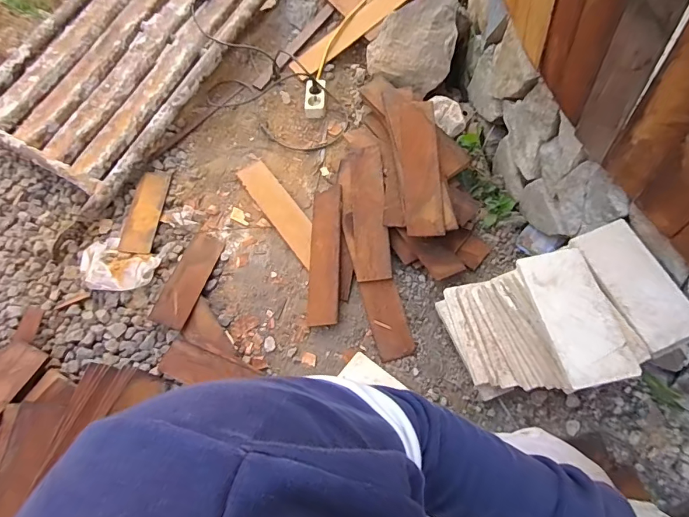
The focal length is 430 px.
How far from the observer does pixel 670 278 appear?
2.273 ft

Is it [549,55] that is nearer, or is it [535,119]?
[549,55]

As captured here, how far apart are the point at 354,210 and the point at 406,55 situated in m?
0.487

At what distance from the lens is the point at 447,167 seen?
39.52 inches

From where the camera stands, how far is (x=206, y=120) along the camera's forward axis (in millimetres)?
1226

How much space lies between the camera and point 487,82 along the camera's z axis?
1.103 m

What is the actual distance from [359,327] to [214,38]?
0.915 metres

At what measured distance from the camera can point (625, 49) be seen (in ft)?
1.951

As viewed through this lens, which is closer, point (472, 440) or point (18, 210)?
point (472, 440)

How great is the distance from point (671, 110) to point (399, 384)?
0.620 metres

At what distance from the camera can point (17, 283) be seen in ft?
3.279

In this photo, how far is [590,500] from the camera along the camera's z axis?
40.5 cm

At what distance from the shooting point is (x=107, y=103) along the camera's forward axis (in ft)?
3.758

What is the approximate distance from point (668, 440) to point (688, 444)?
0.111 feet

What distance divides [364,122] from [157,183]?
584 millimetres

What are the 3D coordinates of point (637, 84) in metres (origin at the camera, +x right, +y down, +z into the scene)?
(0.395, -0.236, 0.600)

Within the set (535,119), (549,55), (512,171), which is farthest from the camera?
(512,171)

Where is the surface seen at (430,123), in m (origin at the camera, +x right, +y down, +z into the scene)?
(0.197, -0.314, 1.008)

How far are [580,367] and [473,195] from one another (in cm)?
53.5

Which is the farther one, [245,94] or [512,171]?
[245,94]

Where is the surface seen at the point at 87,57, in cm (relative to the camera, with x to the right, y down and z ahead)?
(-74.0, -57.8, 119.9)

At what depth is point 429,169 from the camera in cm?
96.6

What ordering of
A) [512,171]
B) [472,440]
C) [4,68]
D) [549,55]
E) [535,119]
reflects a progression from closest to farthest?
[472,440]
[549,55]
[535,119]
[512,171]
[4,68]
